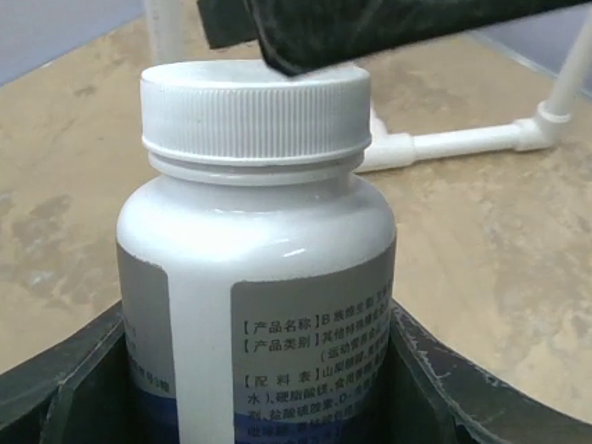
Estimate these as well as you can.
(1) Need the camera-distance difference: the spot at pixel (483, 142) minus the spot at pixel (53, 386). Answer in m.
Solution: 0.529 m.
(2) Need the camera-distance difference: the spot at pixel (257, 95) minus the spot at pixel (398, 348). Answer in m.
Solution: -0.022 m.
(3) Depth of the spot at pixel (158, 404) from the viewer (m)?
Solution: Close to 0.102 m.
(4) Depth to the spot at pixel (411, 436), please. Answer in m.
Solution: Roughly 0.098 m.
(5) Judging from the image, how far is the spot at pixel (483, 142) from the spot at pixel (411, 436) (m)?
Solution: roughly 0.558 m
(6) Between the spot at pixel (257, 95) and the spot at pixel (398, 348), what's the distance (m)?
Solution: I get 0.052 m.
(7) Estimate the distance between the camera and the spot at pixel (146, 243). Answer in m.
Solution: Looks like 0.095 m.
